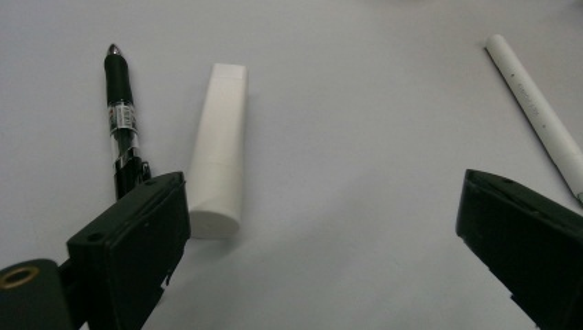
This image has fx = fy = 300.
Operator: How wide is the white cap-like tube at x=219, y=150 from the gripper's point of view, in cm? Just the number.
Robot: 2.0
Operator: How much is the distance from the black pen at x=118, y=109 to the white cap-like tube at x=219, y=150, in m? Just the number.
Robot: 0.061
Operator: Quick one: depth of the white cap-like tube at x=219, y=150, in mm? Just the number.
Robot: 125
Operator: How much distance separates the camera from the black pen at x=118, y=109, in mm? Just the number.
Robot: 144
